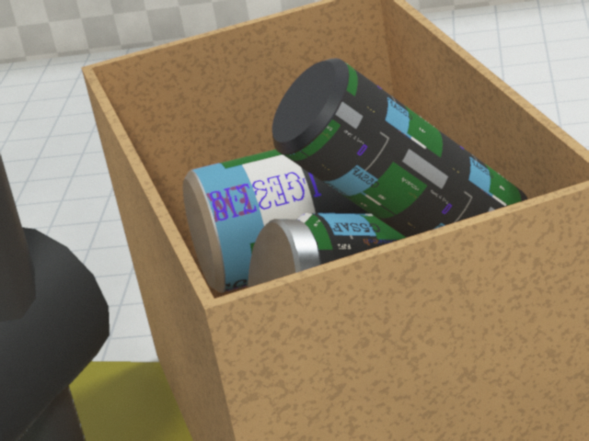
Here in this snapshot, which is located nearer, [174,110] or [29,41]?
[174,110]

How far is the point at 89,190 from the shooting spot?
1189 mm

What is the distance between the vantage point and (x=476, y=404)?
66.7 centimetres

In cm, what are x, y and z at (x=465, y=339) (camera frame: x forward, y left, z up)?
(64.7, -8.0, -5.6)

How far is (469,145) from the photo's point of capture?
803 mm

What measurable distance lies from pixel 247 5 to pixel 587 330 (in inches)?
32.14

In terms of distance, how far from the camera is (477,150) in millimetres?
793

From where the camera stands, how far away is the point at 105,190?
3.887ft

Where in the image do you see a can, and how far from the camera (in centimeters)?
(383, 152), 64.9 centimeters

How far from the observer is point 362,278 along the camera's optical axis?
613mm

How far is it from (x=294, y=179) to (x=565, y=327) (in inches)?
7.77

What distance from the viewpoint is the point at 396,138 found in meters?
0.65

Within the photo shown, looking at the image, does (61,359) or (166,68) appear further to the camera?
(166,68)

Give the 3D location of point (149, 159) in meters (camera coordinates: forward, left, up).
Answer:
(0.884, 0.092, 0.039)

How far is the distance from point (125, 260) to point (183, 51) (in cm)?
26.7

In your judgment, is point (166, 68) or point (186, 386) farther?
point (166, 68)

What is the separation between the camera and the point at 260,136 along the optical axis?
90.1 centimetres

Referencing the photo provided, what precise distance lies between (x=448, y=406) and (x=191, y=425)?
23.2cm
